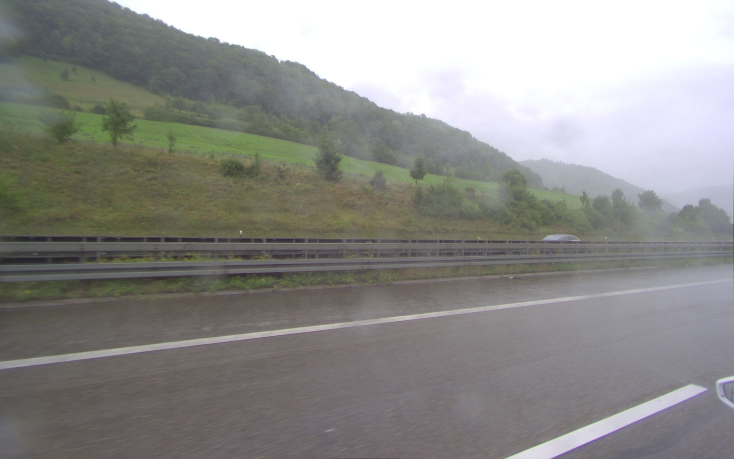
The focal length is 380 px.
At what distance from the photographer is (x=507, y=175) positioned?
62.0 m

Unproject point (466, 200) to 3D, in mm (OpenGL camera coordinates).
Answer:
(12124, 3836, -47396)

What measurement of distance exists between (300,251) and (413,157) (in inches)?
1687

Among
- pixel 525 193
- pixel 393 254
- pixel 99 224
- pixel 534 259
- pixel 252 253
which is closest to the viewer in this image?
pixel 252 253

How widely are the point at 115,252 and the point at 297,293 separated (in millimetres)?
4285

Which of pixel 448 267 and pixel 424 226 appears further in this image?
pixel 424 226

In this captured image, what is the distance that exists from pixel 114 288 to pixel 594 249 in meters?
19.1

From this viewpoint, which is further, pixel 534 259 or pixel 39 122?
pixel 39 122

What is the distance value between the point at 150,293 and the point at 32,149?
34.6m

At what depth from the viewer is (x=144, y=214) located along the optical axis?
93.2 ft

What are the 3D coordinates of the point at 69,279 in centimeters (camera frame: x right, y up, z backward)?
(-632, -95, -791)

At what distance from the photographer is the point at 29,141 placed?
1322 inches

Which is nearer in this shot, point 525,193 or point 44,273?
point 44,273

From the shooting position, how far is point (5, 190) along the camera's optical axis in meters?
24.3

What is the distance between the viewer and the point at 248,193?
3660 cm

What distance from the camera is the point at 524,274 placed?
14789 mm

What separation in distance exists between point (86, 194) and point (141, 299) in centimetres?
2729

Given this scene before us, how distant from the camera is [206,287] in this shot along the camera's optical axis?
880 cm

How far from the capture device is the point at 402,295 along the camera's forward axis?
11.8m

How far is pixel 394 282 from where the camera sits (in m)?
11.5

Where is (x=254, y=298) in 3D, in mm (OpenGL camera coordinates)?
(-2881, -1578, -9389)

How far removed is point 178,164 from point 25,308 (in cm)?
3414

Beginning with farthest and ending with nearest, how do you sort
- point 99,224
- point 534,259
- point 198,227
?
1. point 198,227
2. point 99,224
3. point 534,259
